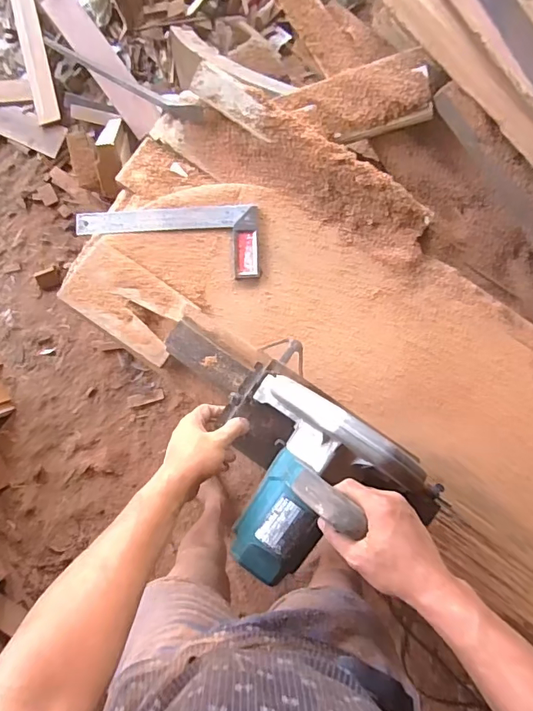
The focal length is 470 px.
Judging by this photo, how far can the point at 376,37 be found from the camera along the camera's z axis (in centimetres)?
85.7

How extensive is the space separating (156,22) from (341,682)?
1581 millimetres

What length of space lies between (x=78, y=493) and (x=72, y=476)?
0.061 metres

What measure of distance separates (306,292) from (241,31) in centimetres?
98.0

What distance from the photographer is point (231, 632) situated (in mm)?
553

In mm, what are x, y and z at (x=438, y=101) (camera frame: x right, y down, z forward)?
(278, -416, 789)

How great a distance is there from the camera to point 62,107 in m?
1.305

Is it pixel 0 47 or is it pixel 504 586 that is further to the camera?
pixel 0 47

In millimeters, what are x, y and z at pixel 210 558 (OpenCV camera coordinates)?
(-108, 384, 871)

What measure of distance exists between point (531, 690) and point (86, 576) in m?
0.372

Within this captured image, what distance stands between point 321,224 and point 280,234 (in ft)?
0.228

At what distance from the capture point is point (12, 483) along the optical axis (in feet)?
4.239

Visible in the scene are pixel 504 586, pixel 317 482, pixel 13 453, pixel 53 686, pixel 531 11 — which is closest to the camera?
pixel 53 686

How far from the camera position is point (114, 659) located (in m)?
0.391

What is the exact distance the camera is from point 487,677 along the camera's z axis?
0.390 m

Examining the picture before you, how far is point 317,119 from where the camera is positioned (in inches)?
32.87

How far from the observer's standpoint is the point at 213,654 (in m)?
0.433

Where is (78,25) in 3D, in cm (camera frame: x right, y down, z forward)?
(-53.6, -93.3, 129.1)

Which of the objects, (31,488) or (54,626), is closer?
(54,626)

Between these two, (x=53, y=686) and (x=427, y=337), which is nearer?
(x=53, y=686)

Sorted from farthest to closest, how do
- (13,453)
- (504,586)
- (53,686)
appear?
(13,453) > (504,586) > (53,686)

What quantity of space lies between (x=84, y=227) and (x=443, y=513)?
74.0cm

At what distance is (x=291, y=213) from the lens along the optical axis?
30.55 inches
